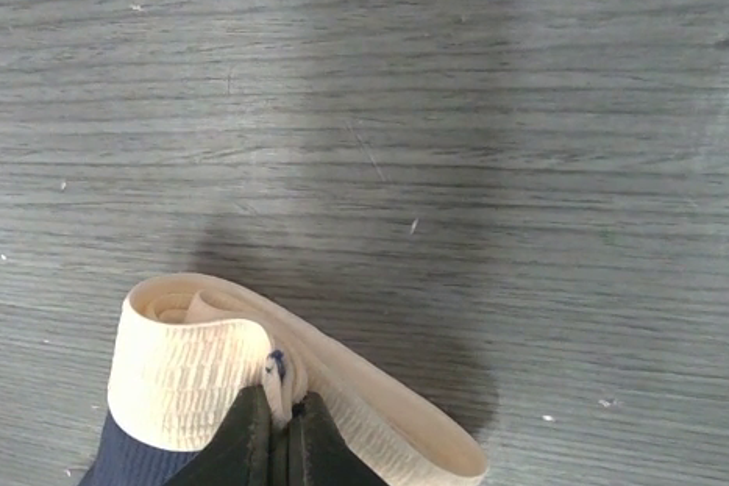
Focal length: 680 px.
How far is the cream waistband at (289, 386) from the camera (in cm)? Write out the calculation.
Actual size ≈ 7.9 cm
Endpoints: (115, 345), (463, 428)
Size in pixels = sqrt((463 - 115)^2 + (428 - 345)^2) = 358 px
Depth = focal length * actual size / size in pixels = 680 * 7.9 / 358 = 15.0 cm
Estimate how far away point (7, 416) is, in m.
0.21
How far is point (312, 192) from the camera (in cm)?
13.3
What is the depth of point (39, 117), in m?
0.14
